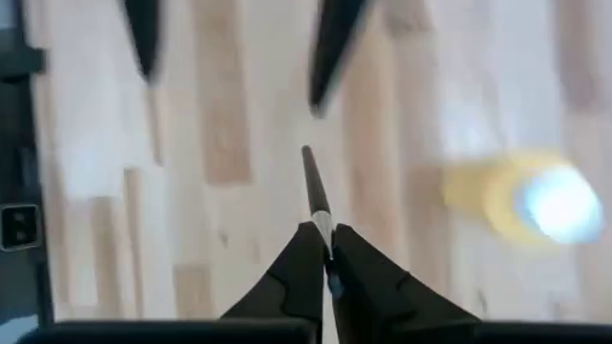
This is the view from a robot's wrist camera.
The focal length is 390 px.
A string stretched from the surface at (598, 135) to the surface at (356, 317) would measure 33.7 cm.
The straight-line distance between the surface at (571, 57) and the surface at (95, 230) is 46.1 cm.
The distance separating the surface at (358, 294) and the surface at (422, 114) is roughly 29.3 cm.
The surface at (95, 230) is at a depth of 39.2 cm.
